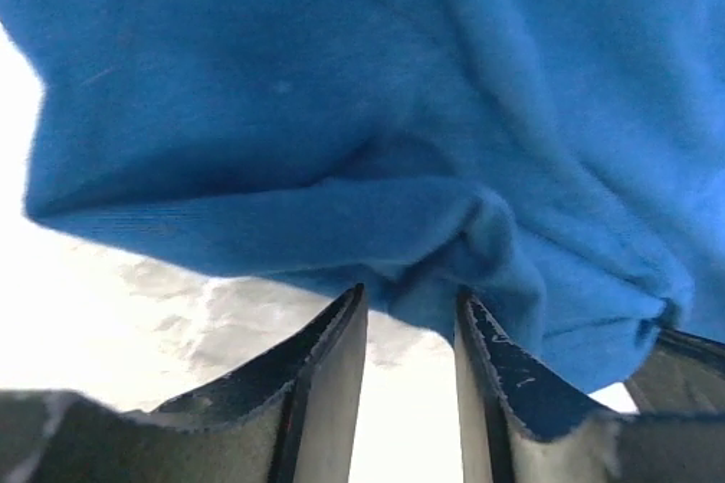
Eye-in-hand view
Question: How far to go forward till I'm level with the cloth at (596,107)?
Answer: Roughly 0.049 m.

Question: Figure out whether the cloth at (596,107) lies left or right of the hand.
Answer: Right.

